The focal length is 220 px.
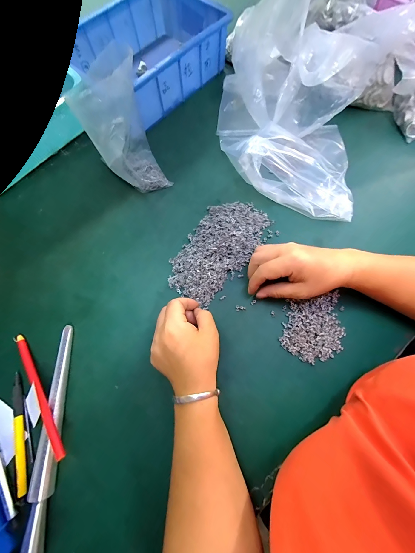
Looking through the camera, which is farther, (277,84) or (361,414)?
(277,84)

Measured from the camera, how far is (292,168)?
30.8 centimetres

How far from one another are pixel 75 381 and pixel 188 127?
46.5 cm

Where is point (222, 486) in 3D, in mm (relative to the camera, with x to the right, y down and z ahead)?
(14, 192, 197)

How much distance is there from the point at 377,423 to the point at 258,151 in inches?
12.63

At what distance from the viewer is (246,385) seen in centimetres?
27.9

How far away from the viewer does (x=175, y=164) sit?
39.1 centimetres

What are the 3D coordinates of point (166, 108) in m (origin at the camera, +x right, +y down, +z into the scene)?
(-0.079, -0.326, 0.416)

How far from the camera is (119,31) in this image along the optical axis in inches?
17.14

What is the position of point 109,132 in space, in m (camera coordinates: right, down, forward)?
(-0.139, -0.204, 0.305)

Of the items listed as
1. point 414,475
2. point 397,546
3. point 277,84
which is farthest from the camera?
point 277,84

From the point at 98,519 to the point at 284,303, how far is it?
0.335m

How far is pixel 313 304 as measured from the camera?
301 mm

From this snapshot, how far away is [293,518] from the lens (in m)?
0.161

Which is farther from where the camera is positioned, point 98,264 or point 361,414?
point 98,264

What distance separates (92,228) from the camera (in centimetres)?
35.1

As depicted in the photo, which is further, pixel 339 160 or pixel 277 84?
pixel 277 84

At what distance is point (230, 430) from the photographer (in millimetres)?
252

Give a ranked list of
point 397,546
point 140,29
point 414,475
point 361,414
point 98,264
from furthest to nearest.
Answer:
point 140,29, point 98,264, point 361,414, point 414,475, point 397,546

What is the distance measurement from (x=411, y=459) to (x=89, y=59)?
28.44 inches

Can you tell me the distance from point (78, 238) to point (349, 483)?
418 millimetres

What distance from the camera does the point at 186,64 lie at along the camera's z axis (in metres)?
0.393

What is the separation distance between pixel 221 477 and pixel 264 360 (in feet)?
0.433
